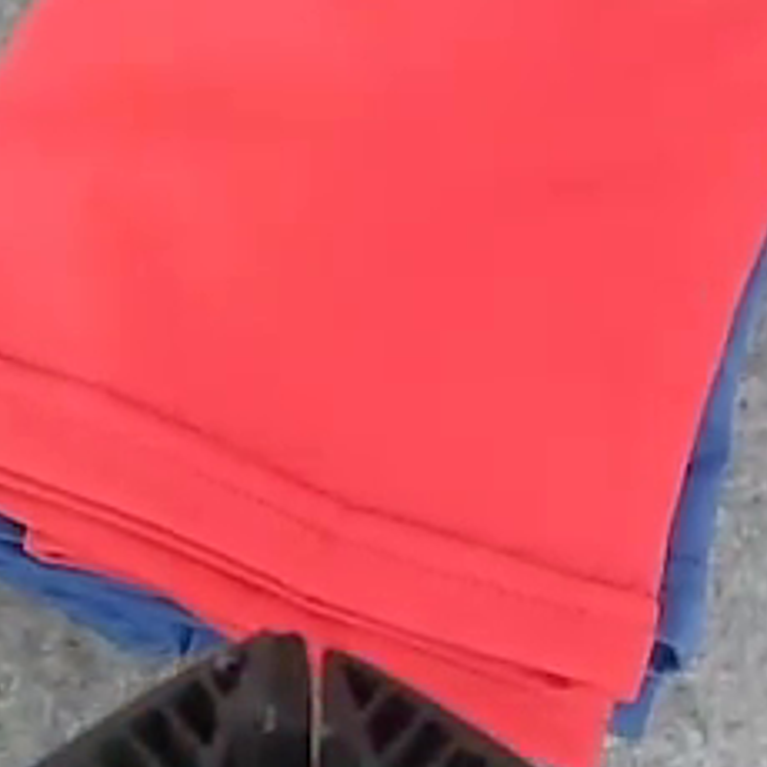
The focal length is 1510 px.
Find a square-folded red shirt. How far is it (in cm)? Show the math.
Position in the image: (315, 285)
Edges: (6, 50), (718, 345)
Span in pixels = √((718 - 6)² + (345 - 50)²) = 771 px
True span ≈ 13.0 cm
Depth = focal length × true span / span in pixels = 1510 × 13.0 / 771 = 25.5 cm
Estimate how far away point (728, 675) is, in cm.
32.1
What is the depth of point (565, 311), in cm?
25.4
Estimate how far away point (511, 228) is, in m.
0.256
